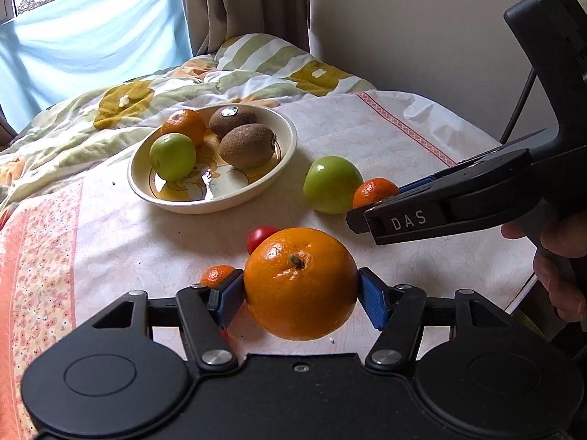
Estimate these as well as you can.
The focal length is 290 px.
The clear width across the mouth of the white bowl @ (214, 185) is 18.4 centimetres.
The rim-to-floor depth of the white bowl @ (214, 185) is 3.1 centimetres.
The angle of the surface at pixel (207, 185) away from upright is 89 degrees.
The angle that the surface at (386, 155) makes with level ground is 0 degrees.
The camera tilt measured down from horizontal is 49 degrees.
